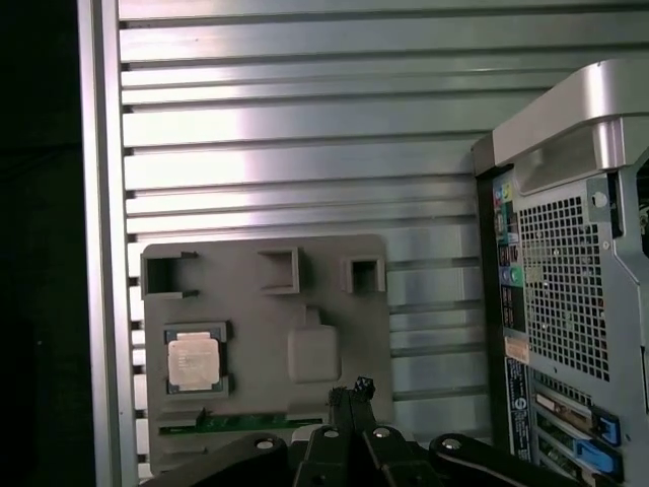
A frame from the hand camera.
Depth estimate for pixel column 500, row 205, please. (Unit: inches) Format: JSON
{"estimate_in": 13.6}
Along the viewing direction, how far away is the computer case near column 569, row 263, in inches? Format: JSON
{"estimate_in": 10.2}
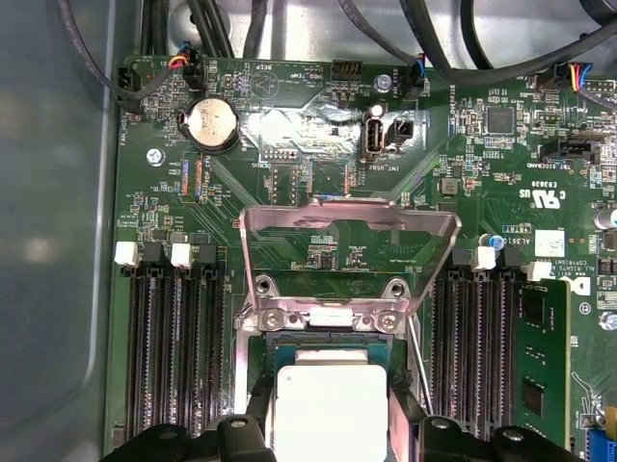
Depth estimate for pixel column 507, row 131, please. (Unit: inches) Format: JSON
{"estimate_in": 6.5}
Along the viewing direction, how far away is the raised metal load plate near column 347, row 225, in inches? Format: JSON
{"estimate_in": 6.4}
